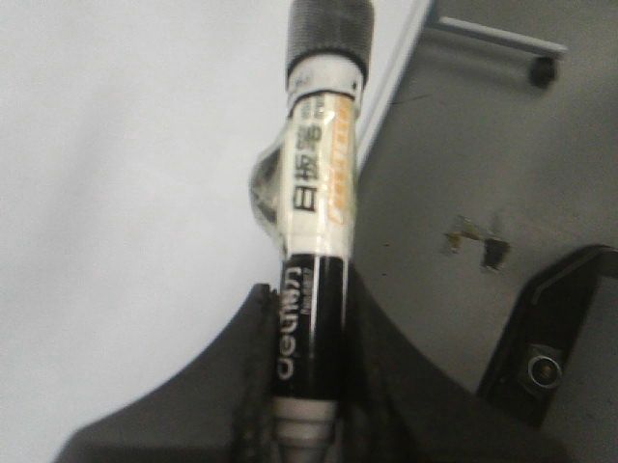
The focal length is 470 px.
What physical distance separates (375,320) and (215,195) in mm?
287

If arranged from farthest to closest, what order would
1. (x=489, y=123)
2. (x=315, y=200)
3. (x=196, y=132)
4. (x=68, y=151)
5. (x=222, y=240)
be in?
1. (x=489, y=123)
2. (x=222, y=240)
3. (x=196, y=132)
4. (x=68, y=151)
5. (x=315, y=200)

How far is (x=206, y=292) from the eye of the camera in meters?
0.385

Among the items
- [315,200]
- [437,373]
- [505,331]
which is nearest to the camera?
[437,373]

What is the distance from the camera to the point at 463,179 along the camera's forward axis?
1.073 meters

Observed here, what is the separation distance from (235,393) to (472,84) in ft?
3.837

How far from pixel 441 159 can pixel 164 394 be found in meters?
1.085

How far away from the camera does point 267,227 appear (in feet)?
0.380

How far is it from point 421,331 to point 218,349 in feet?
3.282

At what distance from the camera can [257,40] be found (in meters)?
0.367

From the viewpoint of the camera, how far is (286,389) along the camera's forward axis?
99 mm

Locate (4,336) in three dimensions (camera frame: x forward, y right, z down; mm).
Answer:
(299, -192, 79)

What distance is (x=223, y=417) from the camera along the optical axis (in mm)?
62

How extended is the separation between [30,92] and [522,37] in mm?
1002

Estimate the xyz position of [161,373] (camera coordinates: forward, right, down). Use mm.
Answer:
(377, -117, 129)

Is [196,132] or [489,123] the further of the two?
[489,123]

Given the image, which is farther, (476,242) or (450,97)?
(450,97)

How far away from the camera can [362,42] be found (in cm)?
12.0

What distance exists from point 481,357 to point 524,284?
177 millimetres

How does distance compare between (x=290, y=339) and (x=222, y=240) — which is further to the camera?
(x=222, y=240)

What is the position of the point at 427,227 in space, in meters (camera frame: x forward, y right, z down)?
(1.069, 0.265, 0.039)

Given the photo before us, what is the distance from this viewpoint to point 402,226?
1.084 m

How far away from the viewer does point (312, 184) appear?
0.357ft
